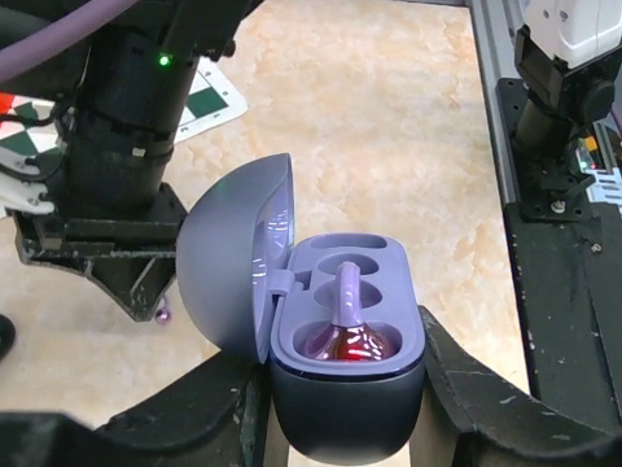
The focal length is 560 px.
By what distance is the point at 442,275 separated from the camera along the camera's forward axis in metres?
0.492

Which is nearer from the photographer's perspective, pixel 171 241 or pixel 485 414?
pixel 485 414

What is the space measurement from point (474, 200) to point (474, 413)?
488 mm

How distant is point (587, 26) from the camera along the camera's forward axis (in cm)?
41.5

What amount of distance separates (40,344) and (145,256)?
0.158 meters

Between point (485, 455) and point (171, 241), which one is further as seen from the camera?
point (171, 241)

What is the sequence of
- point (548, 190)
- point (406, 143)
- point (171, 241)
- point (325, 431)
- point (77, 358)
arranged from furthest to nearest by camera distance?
point (406, 143)
point (548, 190)
point (77, 358)
point (171, 241)
point (325, 431)

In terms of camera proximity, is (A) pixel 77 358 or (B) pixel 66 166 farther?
(A) pixel 77 358

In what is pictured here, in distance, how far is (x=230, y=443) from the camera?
76 millimetres

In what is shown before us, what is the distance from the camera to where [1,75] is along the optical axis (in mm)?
222

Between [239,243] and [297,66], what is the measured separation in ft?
1.910

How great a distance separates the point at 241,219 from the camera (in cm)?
10.0

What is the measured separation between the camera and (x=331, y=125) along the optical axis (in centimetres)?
59.3

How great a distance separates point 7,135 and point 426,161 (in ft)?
1.368

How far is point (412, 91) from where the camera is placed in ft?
2.061

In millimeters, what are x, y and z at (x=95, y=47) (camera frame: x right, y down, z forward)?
(-108, -93, 289)

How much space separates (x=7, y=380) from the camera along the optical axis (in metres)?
0.429

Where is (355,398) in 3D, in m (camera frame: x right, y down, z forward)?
(0.007, 0.026, 0.087)

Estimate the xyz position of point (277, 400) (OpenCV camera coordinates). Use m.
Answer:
(-0.006, 0.029, 0.097)

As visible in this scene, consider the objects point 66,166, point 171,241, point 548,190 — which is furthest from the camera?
point 548,190

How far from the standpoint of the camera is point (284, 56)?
655mm

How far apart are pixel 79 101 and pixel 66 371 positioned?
0.227 m
